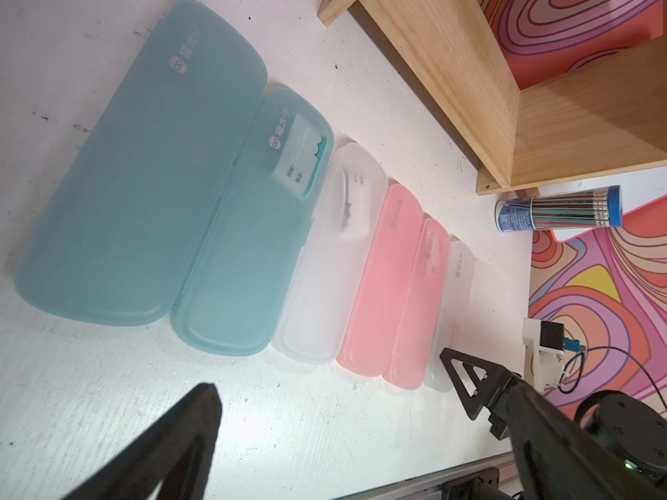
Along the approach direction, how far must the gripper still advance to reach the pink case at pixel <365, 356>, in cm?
16.5
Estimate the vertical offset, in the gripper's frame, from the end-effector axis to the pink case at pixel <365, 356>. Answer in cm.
down: 16.3
